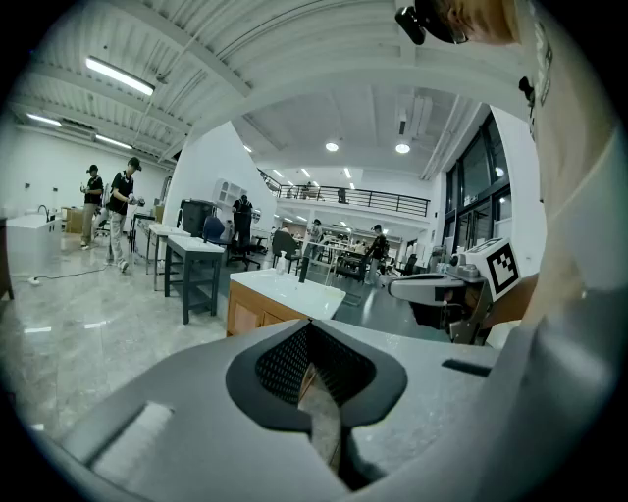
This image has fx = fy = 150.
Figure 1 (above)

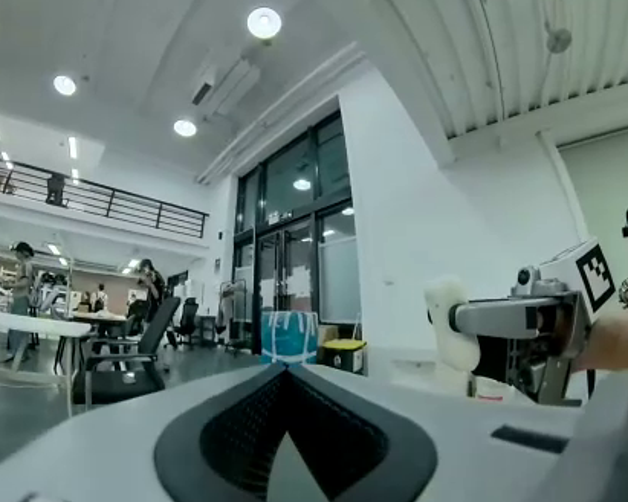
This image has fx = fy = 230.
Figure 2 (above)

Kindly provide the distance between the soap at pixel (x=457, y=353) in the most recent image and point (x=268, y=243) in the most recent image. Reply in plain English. I get 472 centimetres.
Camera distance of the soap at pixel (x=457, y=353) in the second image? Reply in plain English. 18 centimetres.
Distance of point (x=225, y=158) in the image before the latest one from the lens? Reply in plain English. The depth is 328 centimetres.
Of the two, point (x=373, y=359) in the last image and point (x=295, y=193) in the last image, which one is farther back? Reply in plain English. That's point (x=295, y=193) in the last image.
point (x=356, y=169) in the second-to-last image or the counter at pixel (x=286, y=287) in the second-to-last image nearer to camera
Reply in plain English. Closer: the counter at pixel (x=286, y=287) in the second-to-last image
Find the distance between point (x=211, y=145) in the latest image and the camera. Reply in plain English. Its depth is about 581 centimetres.
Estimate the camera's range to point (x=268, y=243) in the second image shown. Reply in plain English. Roughly 477 centimetres.
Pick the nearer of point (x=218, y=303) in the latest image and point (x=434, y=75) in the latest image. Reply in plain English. That would be point (x=434, y=75) in the latest image.
